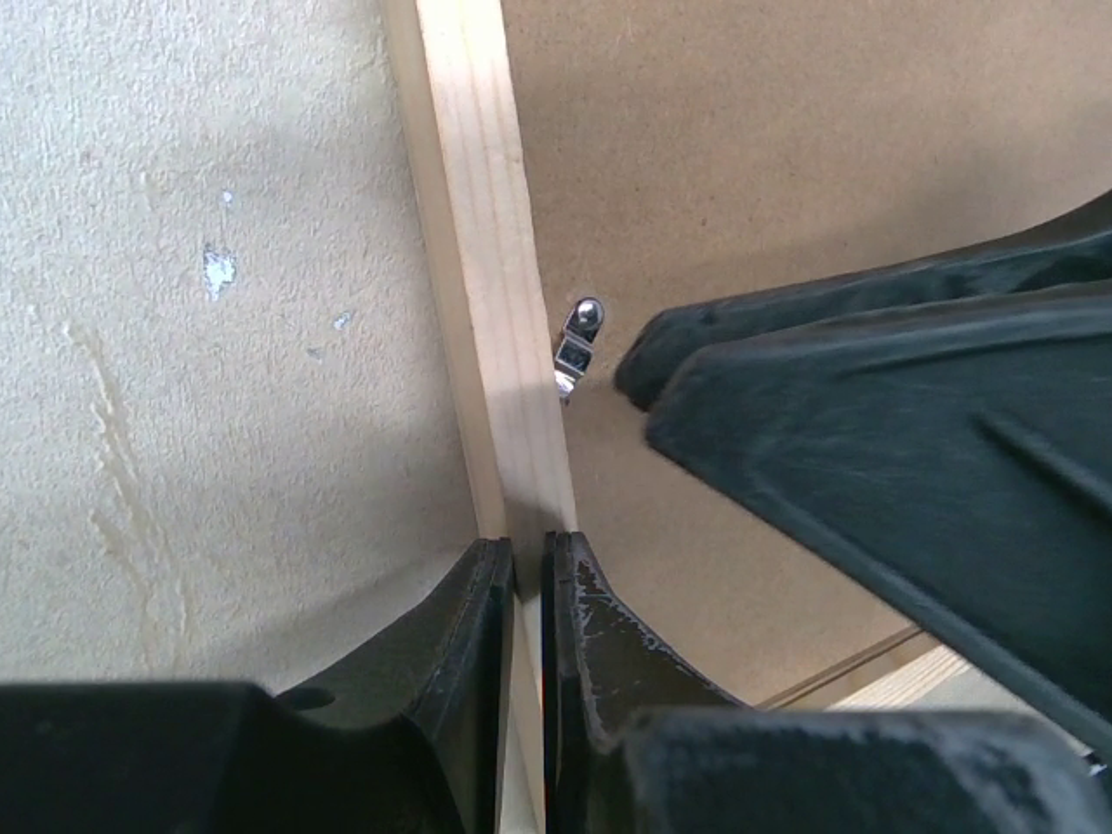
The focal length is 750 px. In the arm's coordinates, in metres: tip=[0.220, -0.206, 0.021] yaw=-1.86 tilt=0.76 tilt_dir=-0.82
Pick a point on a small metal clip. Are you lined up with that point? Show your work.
Small metal clip: at (588, 317)
Spot straight below the gripper: (531, 550)
Error right in the picture ≈ 0.016 m
Error up in the picture ≈ 0.045 m
Picture right, in the arm's axes = (cos(yaw), sin(yaw)) = (cos(-1.86), sin(-1.86)) = (-0.285, -0.958)
Picture up, in the arm's axes = (-sin(yaw), cos(yaw)) = (0.958, -0.285)
Move = error right * picture right + error up * picture up = 0.016 * (-0.285, -0.958) + 0.045 * (0.958, -0.285) = (0.039, -0.028) m
Target = tip + move = (0.220, -0.206) + (0.039, -0.028) = (0.259, -0.234) m
Distance to move = sqrt(0.039^2 + (-0.028)^2) = 0.048 m
Lined up (within 0.02 m)? 0.048 >= 0.02, so no
